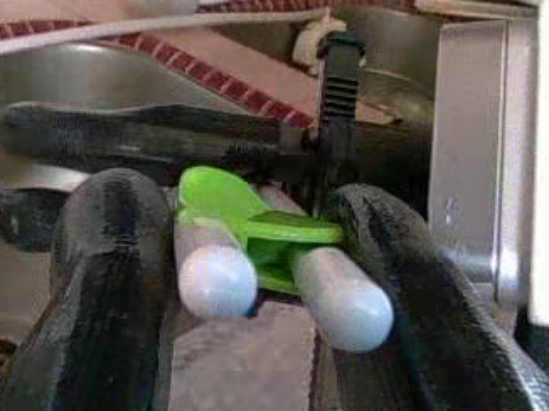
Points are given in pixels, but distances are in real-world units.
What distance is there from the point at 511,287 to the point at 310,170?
2.72 inches

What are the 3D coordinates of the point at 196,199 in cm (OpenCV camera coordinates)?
(-1.1, -0.1, 9.8)

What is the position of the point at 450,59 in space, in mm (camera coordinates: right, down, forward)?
(29, -24, 115)

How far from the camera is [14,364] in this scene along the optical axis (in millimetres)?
63

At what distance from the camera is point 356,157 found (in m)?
0.165

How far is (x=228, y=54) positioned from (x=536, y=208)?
0.476 metres

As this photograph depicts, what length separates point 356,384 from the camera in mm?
79

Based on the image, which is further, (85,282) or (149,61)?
(149,61)

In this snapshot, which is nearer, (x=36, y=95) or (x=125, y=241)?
(x=125, y=241)

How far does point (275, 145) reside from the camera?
0.163 m

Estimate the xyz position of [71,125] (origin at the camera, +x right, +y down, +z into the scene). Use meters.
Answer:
(-0.047, -0.019, 0.153)

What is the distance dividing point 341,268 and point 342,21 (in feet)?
2.620

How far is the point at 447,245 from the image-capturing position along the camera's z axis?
0.110 metres

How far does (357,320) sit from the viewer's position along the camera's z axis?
0.072 metres

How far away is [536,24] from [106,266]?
77mm

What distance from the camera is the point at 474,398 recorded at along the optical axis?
0.064 meters

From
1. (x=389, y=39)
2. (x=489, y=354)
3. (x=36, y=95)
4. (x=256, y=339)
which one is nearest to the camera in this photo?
(x=489, y=354)

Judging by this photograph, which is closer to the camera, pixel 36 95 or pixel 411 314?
pixel 411 314

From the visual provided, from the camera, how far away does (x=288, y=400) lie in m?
0.220

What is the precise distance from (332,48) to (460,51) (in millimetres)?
71

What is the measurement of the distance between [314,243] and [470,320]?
2.5 cm

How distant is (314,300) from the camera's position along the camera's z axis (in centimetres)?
7.8

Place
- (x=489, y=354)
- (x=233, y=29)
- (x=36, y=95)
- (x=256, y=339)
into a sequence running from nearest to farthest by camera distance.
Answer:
1. (x=489, y=354)
2. (x=256, y=339)
3. (x=36, y=95)
4. (x=233, y=29)
